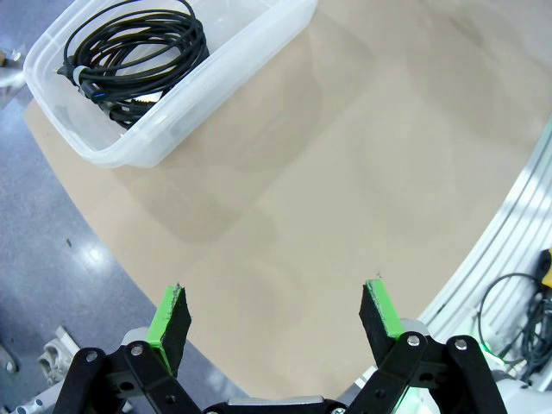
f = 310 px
What is the depth value of the spot at <85, 186>? ~0.34 meters
Report the depth value at the spot at <412, 18>. ~0.37 meters
For this image, determine the depth of the spot at <199, 59>. ~0.31 meters
Quick one: depth of the spot at <274, 96>? ~0.35 meters
The spot at <296, 15> and the spot at <90, 300>: which one is nearer to the camera? the spot at <296, 15>
Can you measure the spot at <274, 96> to the spot at <296, 15>? ~0.10 meters
What's the depth to the spot at <521, 161>? ~0.35 meters
